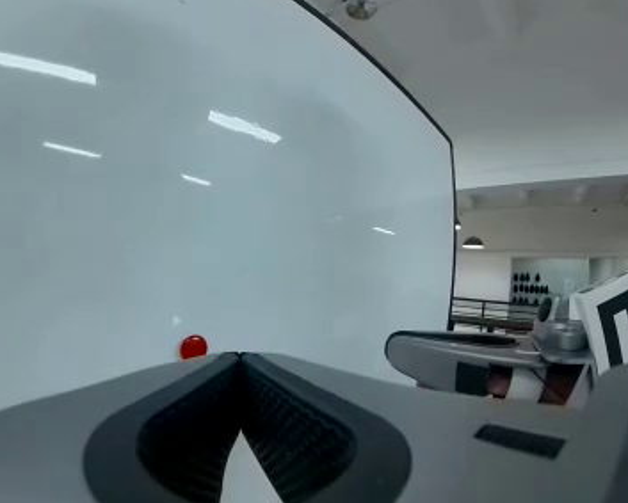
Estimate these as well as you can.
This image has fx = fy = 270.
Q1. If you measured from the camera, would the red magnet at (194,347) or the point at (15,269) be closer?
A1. point at (15,269)

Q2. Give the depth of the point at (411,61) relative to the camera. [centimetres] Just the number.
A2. 251.5

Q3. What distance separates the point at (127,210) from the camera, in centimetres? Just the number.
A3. 20.0

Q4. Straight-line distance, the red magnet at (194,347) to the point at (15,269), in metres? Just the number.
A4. 0.183

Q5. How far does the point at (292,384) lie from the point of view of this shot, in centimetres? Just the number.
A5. 8.3

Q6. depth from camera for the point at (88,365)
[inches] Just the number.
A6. 7.0

